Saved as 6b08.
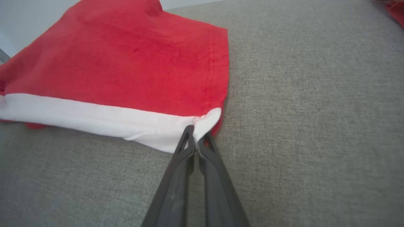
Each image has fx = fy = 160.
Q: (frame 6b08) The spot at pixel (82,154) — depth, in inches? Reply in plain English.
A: The camera is separated from the spot at pixel (82,154) by 5.1 inches.
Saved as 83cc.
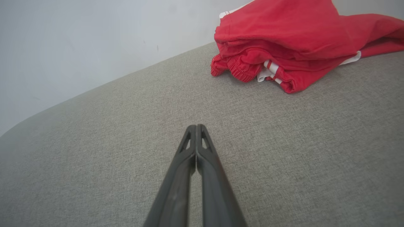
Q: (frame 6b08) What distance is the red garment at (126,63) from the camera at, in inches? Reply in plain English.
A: In camera coordinates, the red garment at (126,63) has a depth of 5.2 inches.
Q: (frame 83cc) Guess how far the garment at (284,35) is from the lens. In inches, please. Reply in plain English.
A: The camera is separated from the garment at (284,35) by 6.0 inches.
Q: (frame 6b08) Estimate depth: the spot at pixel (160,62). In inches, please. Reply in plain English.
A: The camera sees the spot at pixel (160,62) at a depth of 5.3 inches.
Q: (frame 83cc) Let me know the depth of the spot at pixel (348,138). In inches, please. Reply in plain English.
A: The distance between the lens and the spot at pixel (348,138) is 5.1 inches.
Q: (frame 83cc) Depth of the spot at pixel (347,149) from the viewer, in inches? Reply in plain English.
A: The spot at pixel (347,149) has a depth from the camera of 4.9 inches.
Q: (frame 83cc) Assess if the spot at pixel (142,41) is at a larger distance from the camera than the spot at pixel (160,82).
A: yes
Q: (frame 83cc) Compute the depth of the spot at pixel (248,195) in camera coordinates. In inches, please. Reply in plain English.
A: The spot at pixel (248,195) is at a depth of 5.0 inches.
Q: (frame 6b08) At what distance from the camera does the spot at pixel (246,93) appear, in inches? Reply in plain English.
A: The spot at pixel (246,93) appears at a camera distance of 4.7 inches.
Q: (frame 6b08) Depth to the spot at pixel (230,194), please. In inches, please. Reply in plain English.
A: The estimated depth of the spot at pixel (230,194) from the camera is 2.3 inches.
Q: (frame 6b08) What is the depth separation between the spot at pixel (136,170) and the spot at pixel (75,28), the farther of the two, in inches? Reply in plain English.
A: The extra depth of the spot at pixel (75,28) over the spot at pixel (136,170) is 0.9 inches.
